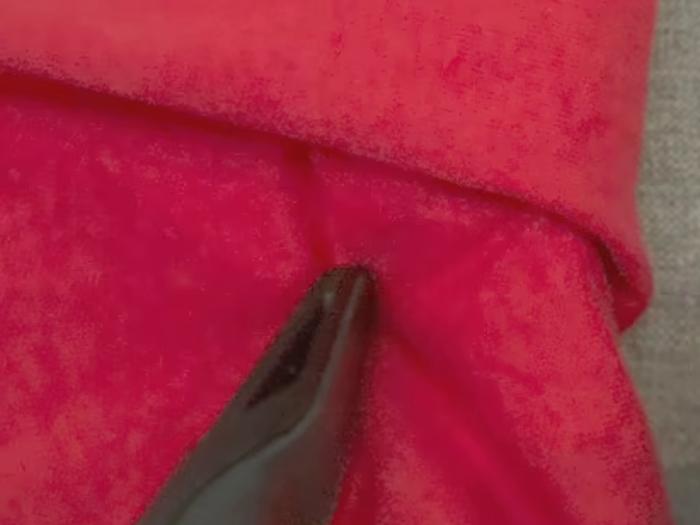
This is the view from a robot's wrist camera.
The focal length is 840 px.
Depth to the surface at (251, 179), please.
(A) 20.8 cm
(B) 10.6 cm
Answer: B
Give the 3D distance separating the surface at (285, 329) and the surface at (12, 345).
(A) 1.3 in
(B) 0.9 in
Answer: A
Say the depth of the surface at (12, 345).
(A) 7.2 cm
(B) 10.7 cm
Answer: B
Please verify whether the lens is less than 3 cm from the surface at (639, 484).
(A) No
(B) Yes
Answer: A
